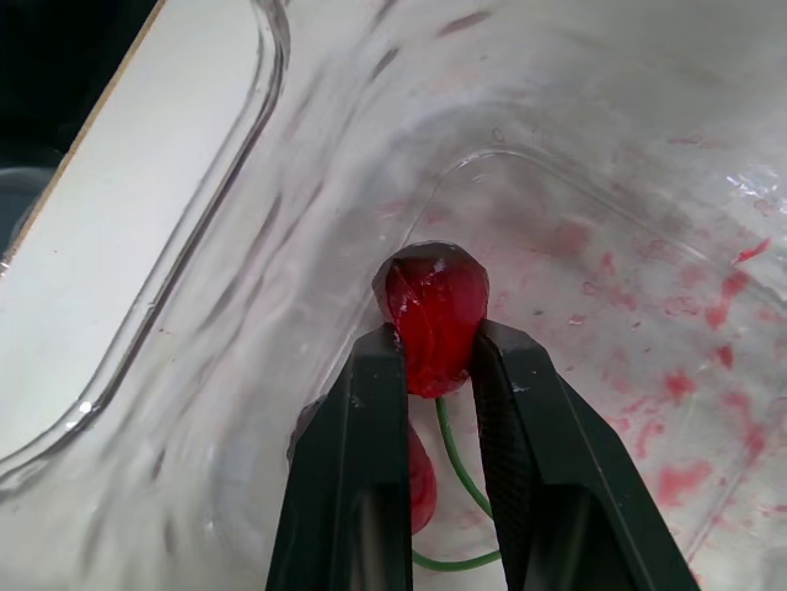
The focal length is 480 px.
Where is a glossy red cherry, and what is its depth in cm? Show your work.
Location: (431, 286)
Edge pixels: (416, 244), (465, 381)
Apparent size = sqrt((465 - 416)^2 + (381 - 244)^2) = 145 px
Actual size: about 3.0 cm
Depth = focal length * actual size / apparent size = 480 * 3.0 / 145 = 9.9 cm
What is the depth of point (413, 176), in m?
0.106
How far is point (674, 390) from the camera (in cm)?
11.0
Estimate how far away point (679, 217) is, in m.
0.106
